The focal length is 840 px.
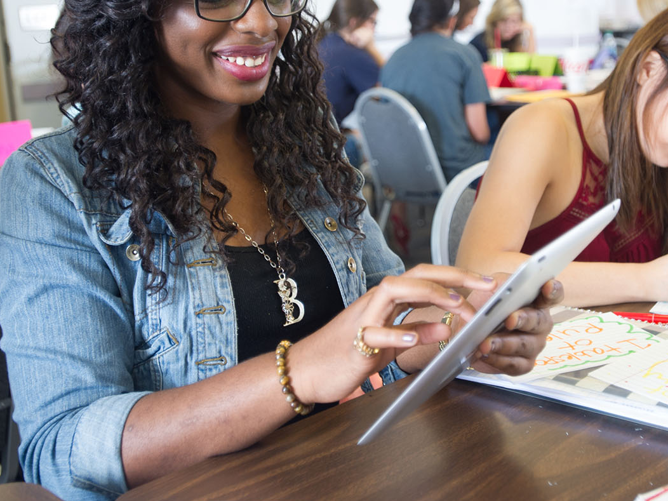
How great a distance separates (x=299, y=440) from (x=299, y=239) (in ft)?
1.21

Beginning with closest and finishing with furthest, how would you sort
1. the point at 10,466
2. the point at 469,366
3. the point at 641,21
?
the point at 469,366, the point at 10,466, the point at 641,21

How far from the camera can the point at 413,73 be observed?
351cm

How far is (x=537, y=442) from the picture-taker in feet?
2.55

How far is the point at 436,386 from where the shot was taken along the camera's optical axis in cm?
78

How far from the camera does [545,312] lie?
84 cm

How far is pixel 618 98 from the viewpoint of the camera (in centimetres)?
143

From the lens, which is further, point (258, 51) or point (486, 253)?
point (486, 253)

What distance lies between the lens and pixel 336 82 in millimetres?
4031

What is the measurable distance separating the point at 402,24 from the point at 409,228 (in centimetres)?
260

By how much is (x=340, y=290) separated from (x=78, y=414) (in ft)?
1.24

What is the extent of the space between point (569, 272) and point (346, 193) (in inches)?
14.1

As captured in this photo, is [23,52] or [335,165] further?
[23,52]

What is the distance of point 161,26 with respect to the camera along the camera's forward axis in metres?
0.99

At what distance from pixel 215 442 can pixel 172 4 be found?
0.49m

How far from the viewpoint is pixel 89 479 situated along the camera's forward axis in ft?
2.88

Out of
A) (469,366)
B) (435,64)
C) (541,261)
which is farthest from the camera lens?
(435,64)

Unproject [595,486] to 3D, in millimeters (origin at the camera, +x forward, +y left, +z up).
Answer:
(693, -217, -195)

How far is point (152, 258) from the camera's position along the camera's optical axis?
1001 mm

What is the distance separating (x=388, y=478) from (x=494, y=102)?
3185 millimetres

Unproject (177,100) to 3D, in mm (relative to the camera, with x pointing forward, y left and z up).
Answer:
(1095, 201, 195)

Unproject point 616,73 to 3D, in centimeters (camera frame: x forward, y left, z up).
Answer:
(145, -51, 32)

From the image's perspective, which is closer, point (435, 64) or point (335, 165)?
point (335, 165)
